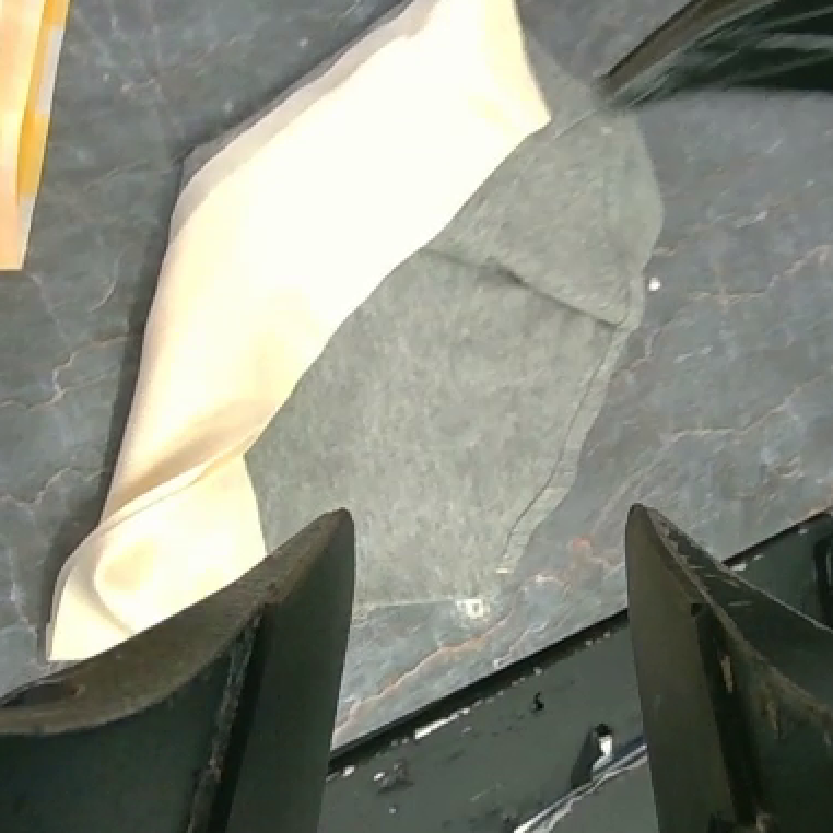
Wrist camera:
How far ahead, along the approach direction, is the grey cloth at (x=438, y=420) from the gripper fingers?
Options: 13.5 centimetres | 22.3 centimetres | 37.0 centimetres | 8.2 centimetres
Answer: 13.5 centimetres
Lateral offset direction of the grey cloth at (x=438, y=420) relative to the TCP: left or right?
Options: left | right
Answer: left
